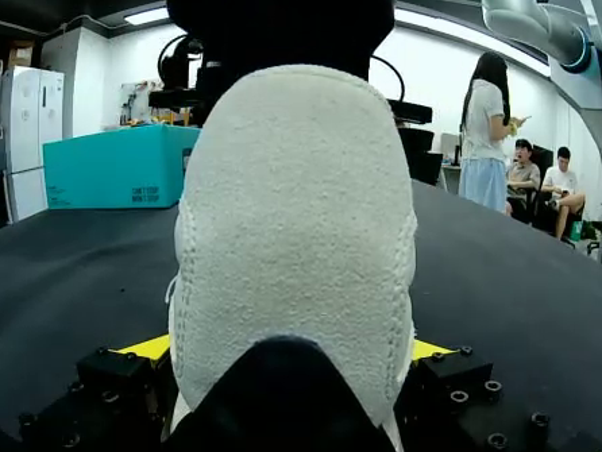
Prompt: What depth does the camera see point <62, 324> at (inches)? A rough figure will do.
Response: ~5 in.

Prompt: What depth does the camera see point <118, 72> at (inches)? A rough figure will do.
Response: ~109 in.

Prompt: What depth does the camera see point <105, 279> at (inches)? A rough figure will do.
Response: ~8 in.

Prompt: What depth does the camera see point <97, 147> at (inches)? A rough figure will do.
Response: ~15 in.

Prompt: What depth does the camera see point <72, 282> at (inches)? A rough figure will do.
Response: ~7 in.

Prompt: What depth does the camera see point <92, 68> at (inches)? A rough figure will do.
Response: ~96 in.

